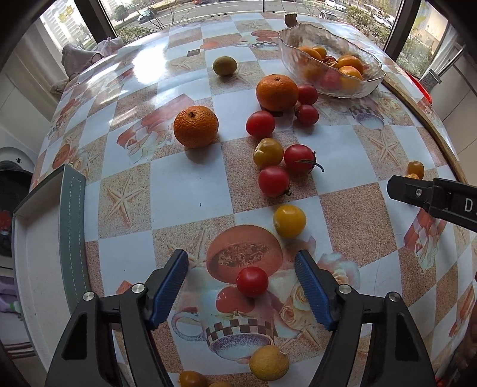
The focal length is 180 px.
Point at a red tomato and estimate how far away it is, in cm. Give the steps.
Pixel: (252, 281)
Opposite edges: (237, 289), (267, 274)
Span in pixels = sqrt((267 - 237)**2 + (289 - 274)**2) = 34 px
Real span ~ 2.1 cm
Depth = focal length * real span / span in pixels = 180 * 2.1 / 34 = 11.1 cm
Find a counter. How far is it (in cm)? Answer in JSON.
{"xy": [191, 190], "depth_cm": 14.1}
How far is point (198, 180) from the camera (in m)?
0.14
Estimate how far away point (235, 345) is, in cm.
10.6
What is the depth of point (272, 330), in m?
0.11
